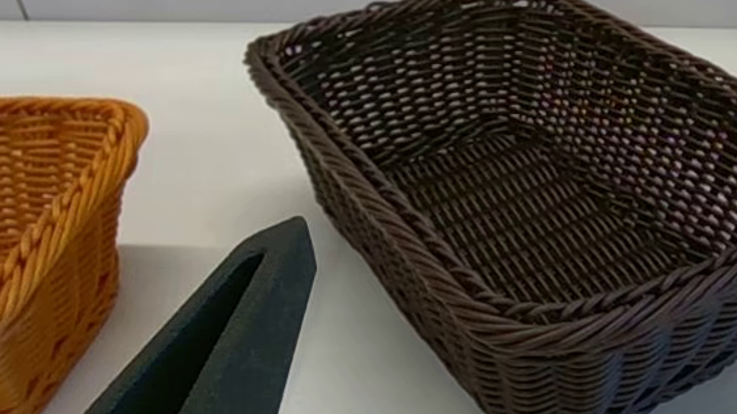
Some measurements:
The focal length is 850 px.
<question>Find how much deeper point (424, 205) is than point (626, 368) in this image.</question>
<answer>19.1 cm.</answer>
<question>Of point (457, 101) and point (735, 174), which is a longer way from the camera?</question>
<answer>Point (457, 101).</answer>
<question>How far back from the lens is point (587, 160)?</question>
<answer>48.3 cm.</answer>
